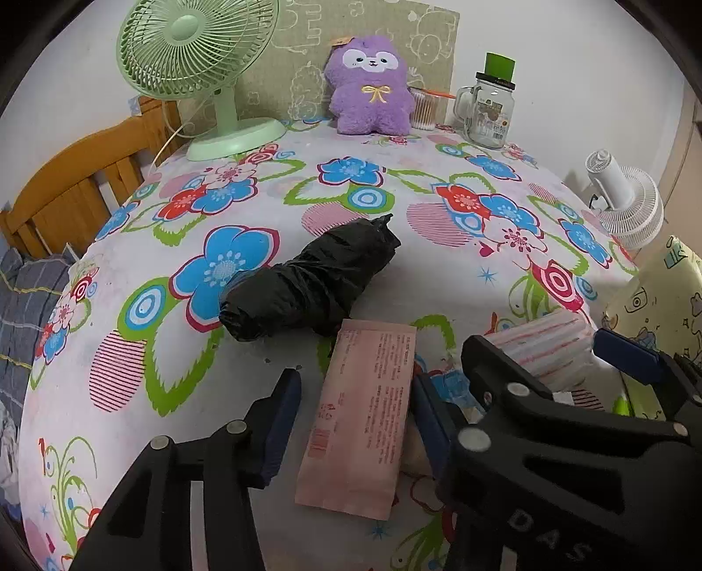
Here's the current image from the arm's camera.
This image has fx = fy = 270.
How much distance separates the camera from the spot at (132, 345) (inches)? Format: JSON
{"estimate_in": 5.2}

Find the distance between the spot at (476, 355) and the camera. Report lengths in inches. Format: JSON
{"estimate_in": 4.1}

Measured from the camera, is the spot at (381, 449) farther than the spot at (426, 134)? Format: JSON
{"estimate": false}

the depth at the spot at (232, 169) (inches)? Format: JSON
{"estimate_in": 11.1}

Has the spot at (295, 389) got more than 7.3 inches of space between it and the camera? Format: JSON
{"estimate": false}

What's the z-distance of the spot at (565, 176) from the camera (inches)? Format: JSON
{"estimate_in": 21.8}

